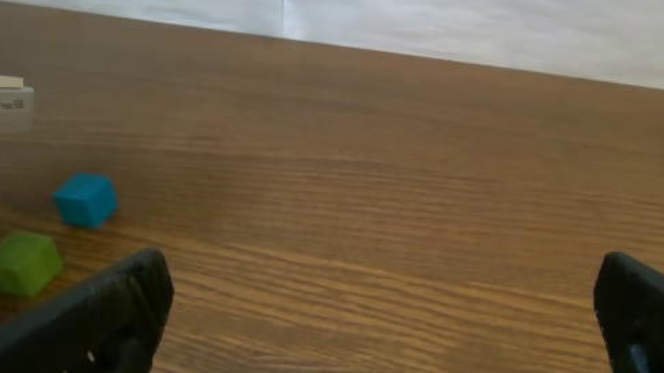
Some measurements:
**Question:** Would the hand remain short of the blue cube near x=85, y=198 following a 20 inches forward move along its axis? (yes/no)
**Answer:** no

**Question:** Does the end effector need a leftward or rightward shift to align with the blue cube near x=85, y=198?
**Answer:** left

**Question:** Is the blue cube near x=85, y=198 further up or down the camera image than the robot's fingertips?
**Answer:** up

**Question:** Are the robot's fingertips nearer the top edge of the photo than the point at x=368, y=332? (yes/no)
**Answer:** yes

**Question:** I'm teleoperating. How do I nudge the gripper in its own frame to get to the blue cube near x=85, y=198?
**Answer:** 8.3 inches left; 4.4 inches down; 7.0 inches forward

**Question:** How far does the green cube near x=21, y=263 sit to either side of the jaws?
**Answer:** 8.3 inches left

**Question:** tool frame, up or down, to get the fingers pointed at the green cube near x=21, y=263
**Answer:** down

